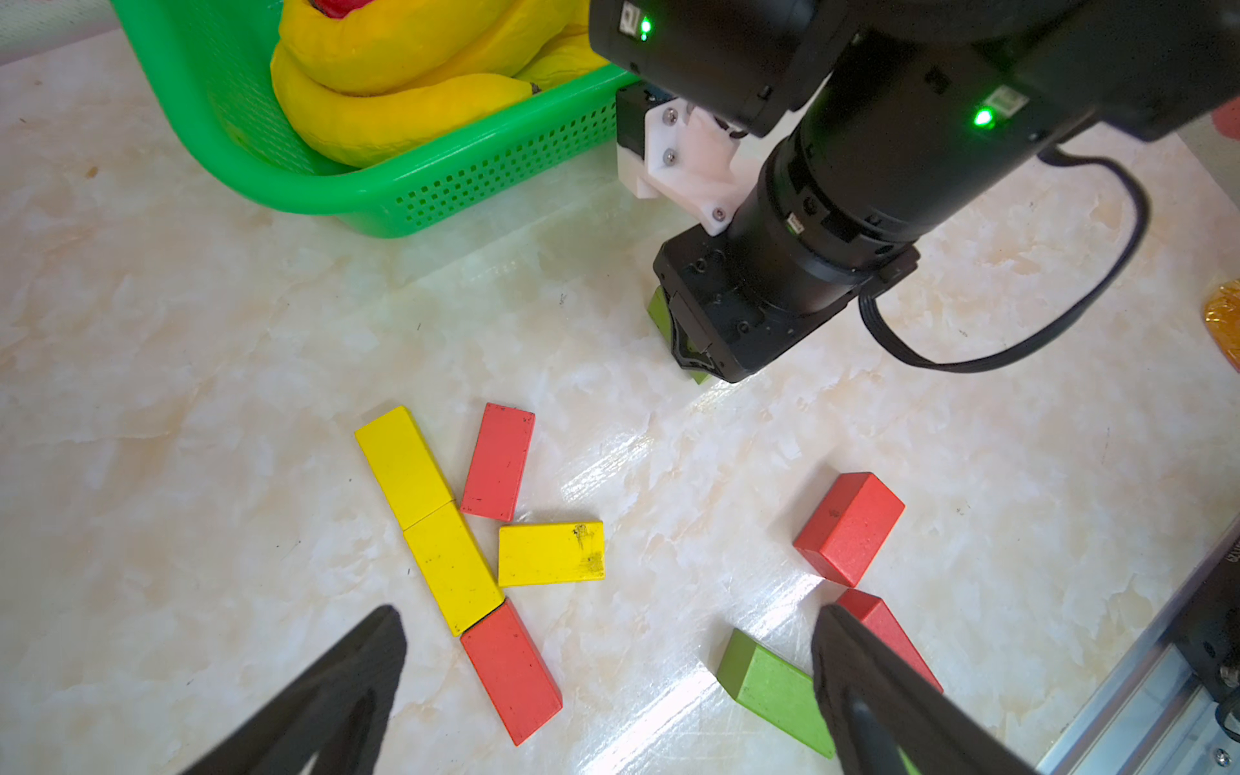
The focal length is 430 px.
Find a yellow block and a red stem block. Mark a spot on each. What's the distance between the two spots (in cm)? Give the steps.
Yellow block: pixel (544, 553), depth ≈ 24.6 cm
Red stem block: pixel (493, 485), depth ≈ 25.0 cm
Gap across the image ≈ 4.6 cm
Depth gap = 25.0 - 24.6 = 0.4 cm
Straight-line distance = sqrt(gap across the image^2 + depth gap^2) = sqrt(4.6^2 + 0.4^2) = 4.6 cm
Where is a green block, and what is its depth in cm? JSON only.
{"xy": [759, 679], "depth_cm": 23.4}
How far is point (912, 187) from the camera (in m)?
0.11
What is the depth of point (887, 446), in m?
0.30
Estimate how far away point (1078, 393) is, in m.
0.34
